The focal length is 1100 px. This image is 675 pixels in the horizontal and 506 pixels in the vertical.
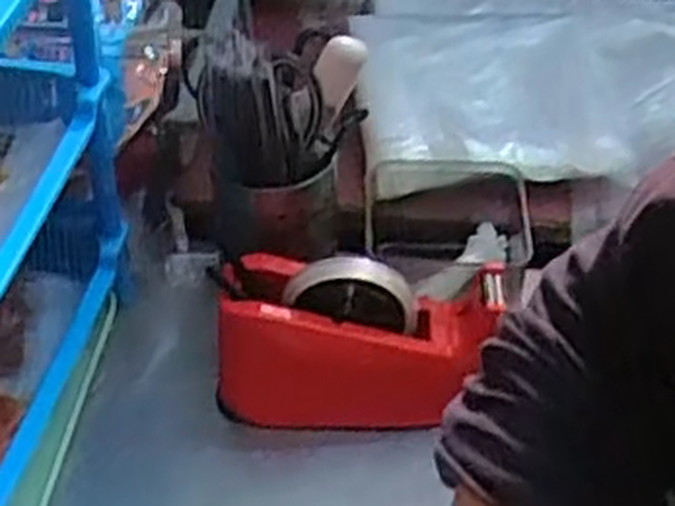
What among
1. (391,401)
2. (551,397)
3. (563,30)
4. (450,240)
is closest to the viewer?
(551,397)

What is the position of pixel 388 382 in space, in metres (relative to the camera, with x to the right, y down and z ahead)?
(0.033, 0.085, 0.741)

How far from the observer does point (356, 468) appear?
0.74 meters

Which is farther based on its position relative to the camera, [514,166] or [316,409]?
[514,166]

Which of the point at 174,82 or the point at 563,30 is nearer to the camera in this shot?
the point at 174,82

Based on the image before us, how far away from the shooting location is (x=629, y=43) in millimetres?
1006

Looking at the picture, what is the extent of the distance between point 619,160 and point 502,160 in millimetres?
94

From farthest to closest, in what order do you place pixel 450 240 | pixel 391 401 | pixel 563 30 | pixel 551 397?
pixel 563 30 > pixel 450 240 > pixel 391 401 > pixel 551 397

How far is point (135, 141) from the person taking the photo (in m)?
0.80

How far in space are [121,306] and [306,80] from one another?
23.2 centimetres

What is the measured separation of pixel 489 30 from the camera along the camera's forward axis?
100.8 cm

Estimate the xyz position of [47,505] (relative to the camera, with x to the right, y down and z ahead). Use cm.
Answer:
(-18.7, 16.2, 71.0)

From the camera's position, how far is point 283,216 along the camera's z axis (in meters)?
0.78

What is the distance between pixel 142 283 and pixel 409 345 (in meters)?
0.24

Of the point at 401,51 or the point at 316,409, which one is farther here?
the point at 401,51

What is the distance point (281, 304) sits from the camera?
731 millimetres

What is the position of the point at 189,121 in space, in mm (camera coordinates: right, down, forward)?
(-112, -100, 826)

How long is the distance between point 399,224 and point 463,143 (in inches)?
3.36

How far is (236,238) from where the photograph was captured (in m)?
0.77

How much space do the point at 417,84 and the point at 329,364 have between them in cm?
29.7

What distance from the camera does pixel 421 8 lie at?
41.14 inches

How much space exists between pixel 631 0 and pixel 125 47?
0.52 metres

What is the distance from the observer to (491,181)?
887 mm
